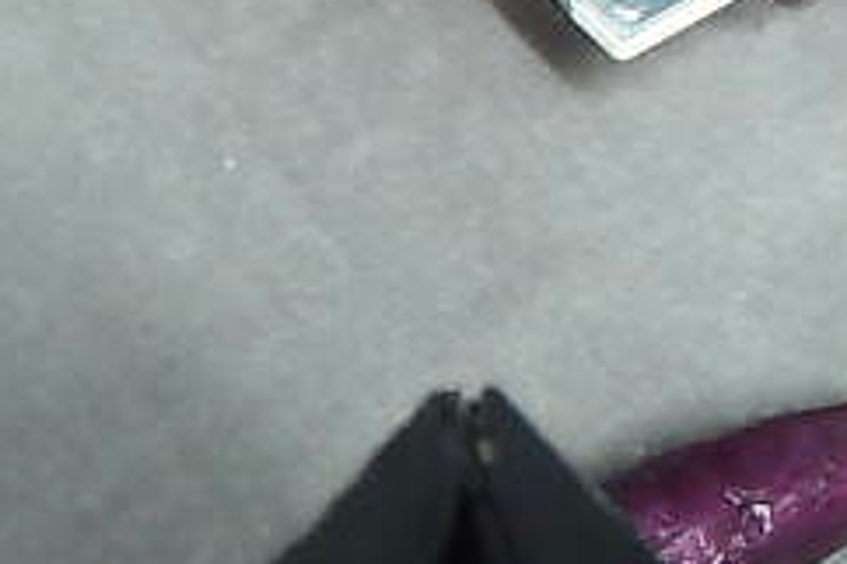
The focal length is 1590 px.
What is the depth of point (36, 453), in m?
0.362
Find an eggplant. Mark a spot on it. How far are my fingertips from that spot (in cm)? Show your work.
Where the fingertips would meet: at (477, 503), depth ≈ 12.3 cm
Eggplant: at (754, 506), depth ≈ 32.3 cm
Forward = object depth − fingertip depth = 32.3 − 12.3 = 20.0 cm
Right of the fingertips ≈ 5.8 cm
Down from the fingertips ≈ 4.9 cm
Total distance = √(forward² + right² + down²) = √(20.0² + 5.8² + 4.9²) = 21.4 cm
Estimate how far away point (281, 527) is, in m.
0.354
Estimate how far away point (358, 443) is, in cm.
36.6
